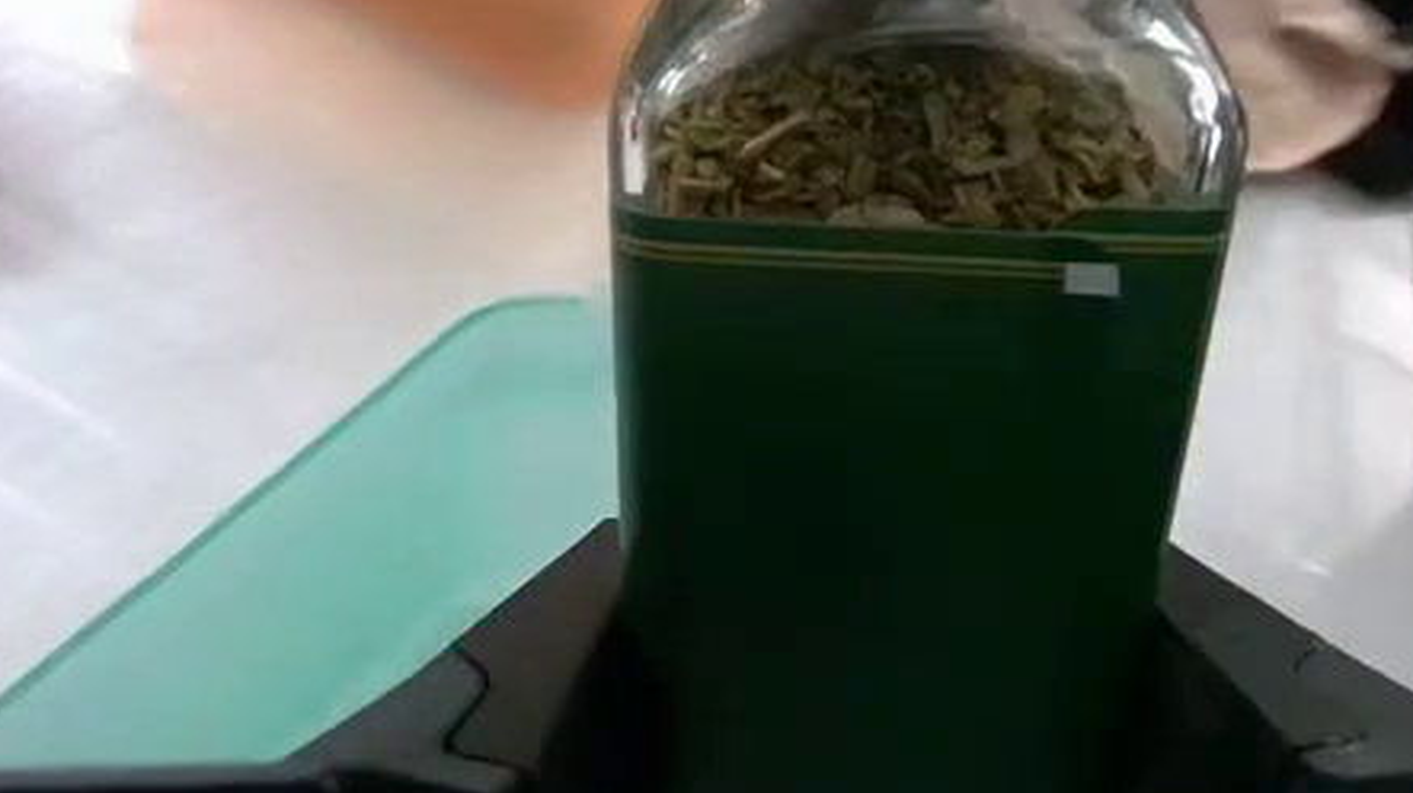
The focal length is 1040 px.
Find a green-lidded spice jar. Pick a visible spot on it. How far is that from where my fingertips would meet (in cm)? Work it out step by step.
Where the fingertips would meet: at (847, 574), depth: about 11.0 cm
Green-lidded spice jar: at (925, 148), depth: about 6.8 cm
Ahead = object depth - fingertip depth = 6.8 - 11.0 = -4.2 cm
Right of the fingertips: about 0.1 cm
Down from the fingertips: about -3.5 cm
Total distance = sqrt(ahead^2 + right^2 + down^2) = sqrt((-4.2)^2 + 0.1^2 + (-3.5)^2) = 5.5 cm
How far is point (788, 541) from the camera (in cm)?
7.6
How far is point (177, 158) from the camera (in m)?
0.252
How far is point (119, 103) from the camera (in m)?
0.259
